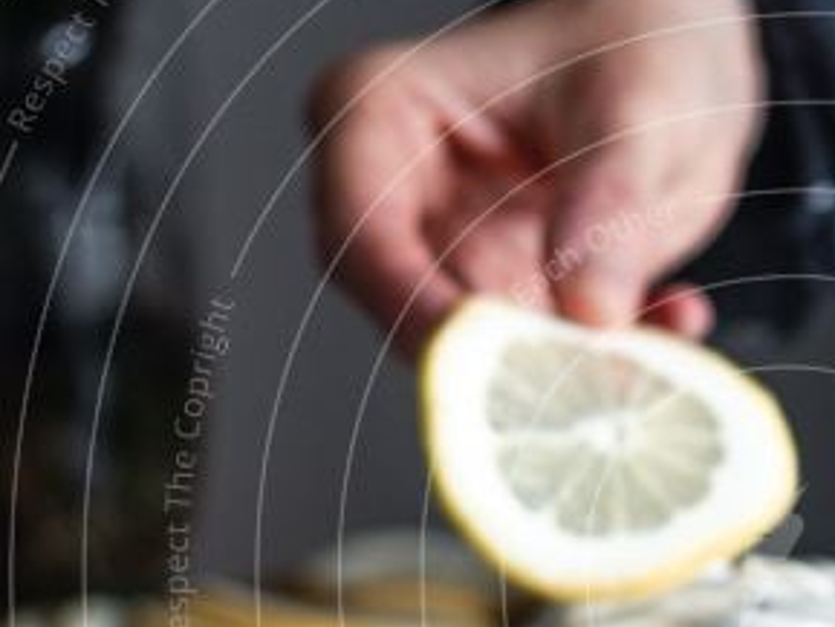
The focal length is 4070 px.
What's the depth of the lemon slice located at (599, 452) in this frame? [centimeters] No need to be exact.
73cm

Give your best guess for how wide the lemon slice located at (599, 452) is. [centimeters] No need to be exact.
7cm

